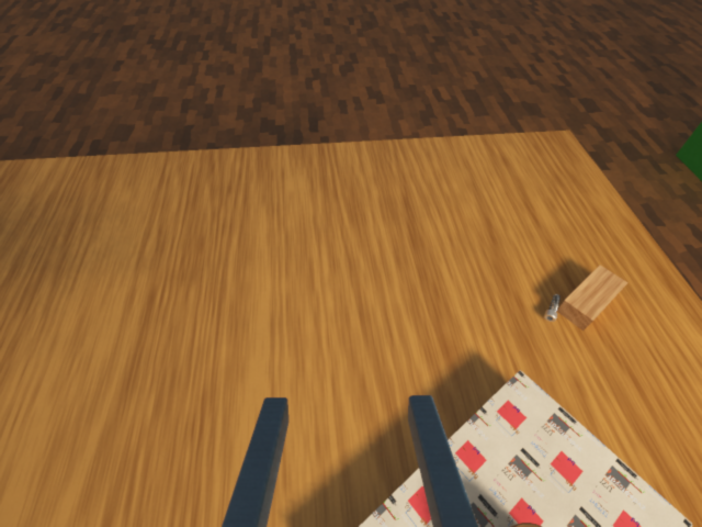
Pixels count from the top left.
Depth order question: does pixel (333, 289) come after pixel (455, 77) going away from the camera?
No.
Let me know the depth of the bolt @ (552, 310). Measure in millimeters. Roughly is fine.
It's roughly 448 mm from the lens.
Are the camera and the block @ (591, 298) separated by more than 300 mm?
Yes.
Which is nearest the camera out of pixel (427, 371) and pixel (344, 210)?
Should be pixel (427, 371).
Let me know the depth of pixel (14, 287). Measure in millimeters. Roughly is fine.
Depth: 470 mm.
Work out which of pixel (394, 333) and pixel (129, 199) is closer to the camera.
I'd say pixel (394, 333).
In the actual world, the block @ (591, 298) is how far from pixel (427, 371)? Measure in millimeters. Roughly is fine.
Around 203 mm.
